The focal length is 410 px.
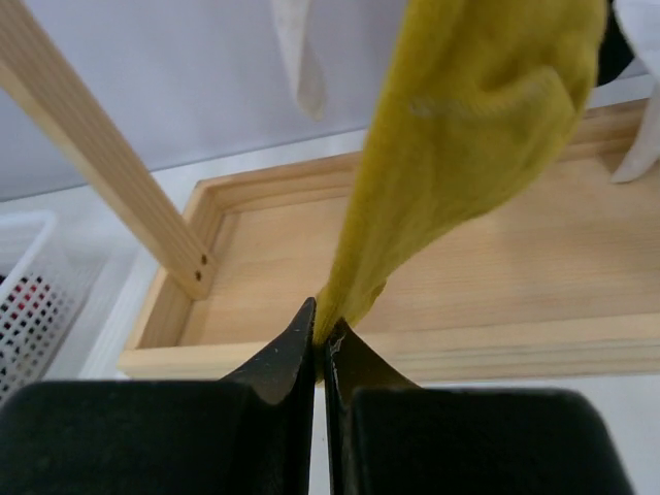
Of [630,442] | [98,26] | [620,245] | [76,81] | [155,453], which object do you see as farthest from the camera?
[98,26]

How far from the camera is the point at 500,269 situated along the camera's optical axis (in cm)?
34.2

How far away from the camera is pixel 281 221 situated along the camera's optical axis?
46.1cm

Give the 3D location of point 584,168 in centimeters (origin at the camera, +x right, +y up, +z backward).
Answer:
(24.7, 8.0, -38.9)

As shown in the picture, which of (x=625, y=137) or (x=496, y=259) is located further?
(x=625, y=137)

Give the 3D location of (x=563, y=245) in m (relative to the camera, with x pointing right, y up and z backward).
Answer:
(0.198, 0.004, -0.340)

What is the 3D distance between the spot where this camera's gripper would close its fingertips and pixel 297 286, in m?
0.24

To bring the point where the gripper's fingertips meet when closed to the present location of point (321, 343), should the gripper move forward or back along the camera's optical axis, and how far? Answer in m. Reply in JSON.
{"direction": "back", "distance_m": 0.046}

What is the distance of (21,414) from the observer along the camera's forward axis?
33 mm

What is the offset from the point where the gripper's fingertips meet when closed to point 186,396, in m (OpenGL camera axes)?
(-0.008, 0.008, 0.115)

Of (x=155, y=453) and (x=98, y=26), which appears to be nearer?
(x=155, y=453)

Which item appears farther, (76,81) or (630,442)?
(76,81)

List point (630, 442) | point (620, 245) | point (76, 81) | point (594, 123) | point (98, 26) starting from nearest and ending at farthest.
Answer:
point (630, 442) → point (76, 81) → point (620, 245) → point (594, 123) → point (98, 26)

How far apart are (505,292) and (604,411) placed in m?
0.10

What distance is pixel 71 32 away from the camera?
0.52 metres

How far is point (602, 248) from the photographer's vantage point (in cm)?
32.8

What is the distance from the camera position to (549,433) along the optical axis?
32mm

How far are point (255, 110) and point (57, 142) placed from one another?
1.108 ft

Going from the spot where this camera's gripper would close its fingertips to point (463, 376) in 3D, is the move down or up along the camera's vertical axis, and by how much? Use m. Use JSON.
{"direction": "down", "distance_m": 0.071}

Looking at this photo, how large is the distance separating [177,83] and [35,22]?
0.31 m

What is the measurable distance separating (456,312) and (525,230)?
106 millimetres

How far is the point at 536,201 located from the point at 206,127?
1.523ft

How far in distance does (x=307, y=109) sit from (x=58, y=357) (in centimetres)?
36.8

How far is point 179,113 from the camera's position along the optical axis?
59.3 cm

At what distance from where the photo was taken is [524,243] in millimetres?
351

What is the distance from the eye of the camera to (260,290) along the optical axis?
1.321ft

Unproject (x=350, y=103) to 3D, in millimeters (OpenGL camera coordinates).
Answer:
(28, 204, -557)
